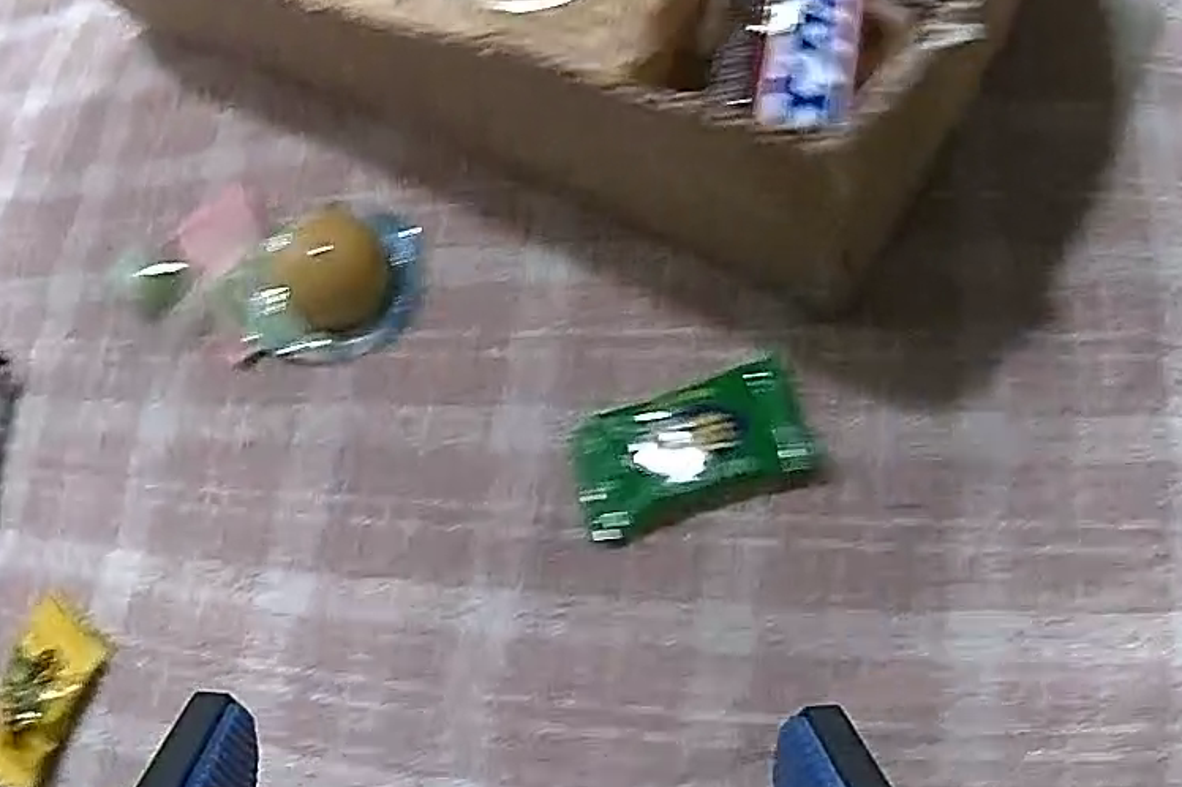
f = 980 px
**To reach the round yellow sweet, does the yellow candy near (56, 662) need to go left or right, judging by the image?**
right

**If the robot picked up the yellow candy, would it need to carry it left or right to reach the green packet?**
right

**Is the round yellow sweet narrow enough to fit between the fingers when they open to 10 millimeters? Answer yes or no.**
no

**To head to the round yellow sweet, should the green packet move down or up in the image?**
up

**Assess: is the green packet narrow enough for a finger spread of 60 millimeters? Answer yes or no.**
yes

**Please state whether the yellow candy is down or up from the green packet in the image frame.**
down

